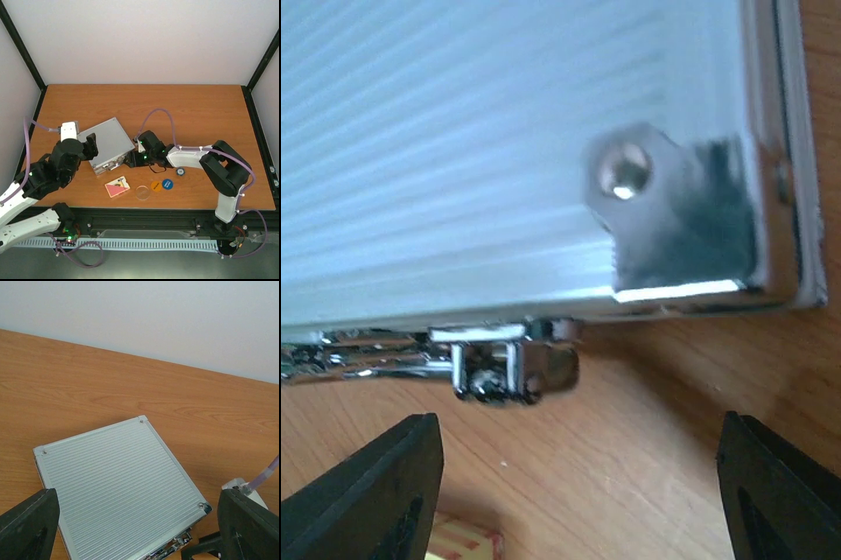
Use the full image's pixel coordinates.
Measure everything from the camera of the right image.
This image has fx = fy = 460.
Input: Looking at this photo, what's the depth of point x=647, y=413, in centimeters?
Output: about 11.9 centimeters
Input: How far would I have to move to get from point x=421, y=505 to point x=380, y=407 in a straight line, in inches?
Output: about 4.4 inches
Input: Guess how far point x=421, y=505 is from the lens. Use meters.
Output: about 0.086 meters
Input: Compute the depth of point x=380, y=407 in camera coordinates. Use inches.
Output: about 7.4 inches
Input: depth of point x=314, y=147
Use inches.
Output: about 3.5 inches
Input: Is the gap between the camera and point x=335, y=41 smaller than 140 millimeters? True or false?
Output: true
